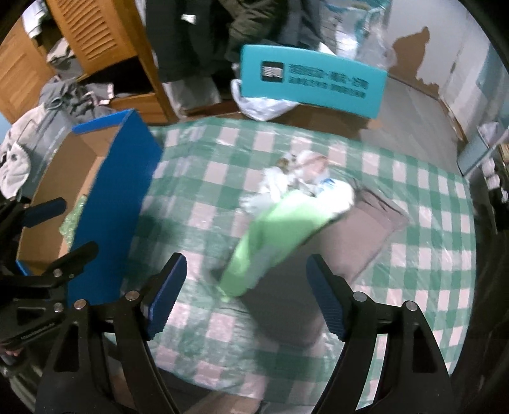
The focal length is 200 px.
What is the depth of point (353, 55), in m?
0.308
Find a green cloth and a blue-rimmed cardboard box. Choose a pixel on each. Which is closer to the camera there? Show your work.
Green cloth: pixel (283, 227), depth ~ 21.3 cm
Blue-rimmed cardboard box: pixel (276, 72), depth ~ 36.4 cm
Compare the depths: 21.3 < 36.4
Closer: green cloth
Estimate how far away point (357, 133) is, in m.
0.490
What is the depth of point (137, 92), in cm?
78.7
